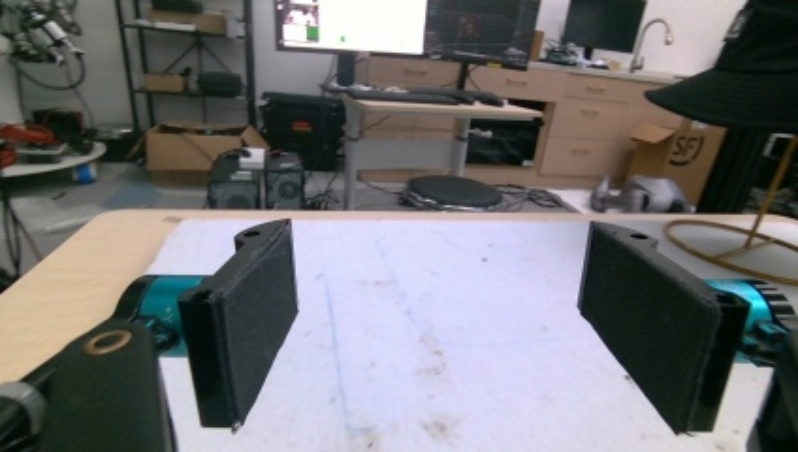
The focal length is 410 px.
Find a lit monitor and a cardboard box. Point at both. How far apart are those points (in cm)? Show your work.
Lit monitor: at (352, 25), depth ≈ 159.4 cm
Cardboard box: at (177, 144), depth ≈ 221.0 cm
Gap across the image ≈ 107.7 cm
Depth gap = 221.0 - 159.4 = 61.6 cm
Total distance = sqrt(gap across the image^2 + depth gap^2) = sqrt(107.7^2 + 61.6^2) = 124.1 cm
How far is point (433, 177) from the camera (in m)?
1.43
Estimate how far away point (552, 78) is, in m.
2.67
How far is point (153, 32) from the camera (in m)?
2.65
